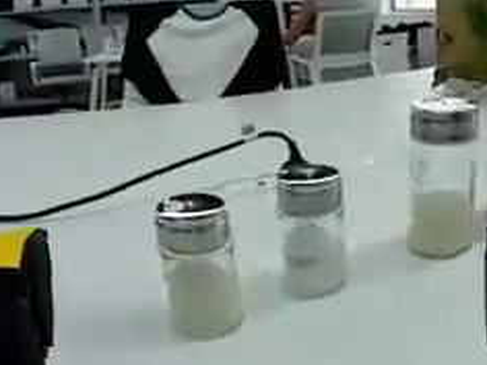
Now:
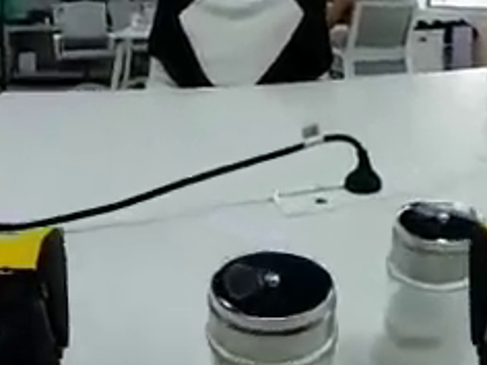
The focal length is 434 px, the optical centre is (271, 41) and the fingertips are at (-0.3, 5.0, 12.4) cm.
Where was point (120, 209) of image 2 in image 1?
[106, 198]
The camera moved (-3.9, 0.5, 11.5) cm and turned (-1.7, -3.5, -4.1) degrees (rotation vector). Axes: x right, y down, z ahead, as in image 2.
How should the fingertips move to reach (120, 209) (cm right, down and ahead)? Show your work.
Same point in image 1: (106, 198)
Lens distortion: large, but it has little effect on this depth
With the camera's turn undone = (106, 198) rotated by (1.7, 3.5, 4.1) degrees = (127, 170)
Disparity in y = 170 - 209 = -39 px
Pixels from centre = 170 - 41 = 129 px
Depth = (focal length * move down - pixels from centre * move ahead) / disparity = (434 * 0.5 - 129 * 11.5) / (-39) = (217 - 1483.5) / (-39) = -1266.5 / (-39) = 32.5 cm
Right of the camera: about -12.5 cm
Down from the camera: about 13.9 cm
Offset = (right, down, depth) - fingertips = (-12.5, 13.9, 32.5) - (-0.3, 5.0, 12.4) = (-12.2, 8.9, 20.1) cm
Between the fingers? no
